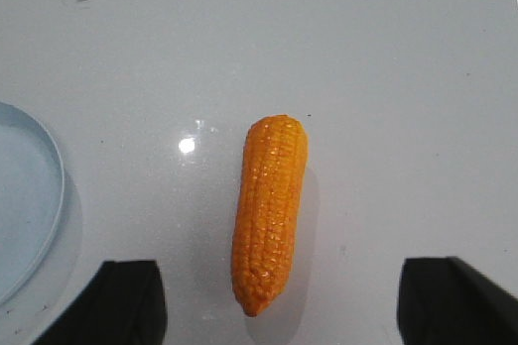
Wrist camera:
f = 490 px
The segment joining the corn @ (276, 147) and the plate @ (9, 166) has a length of 0.206 m.
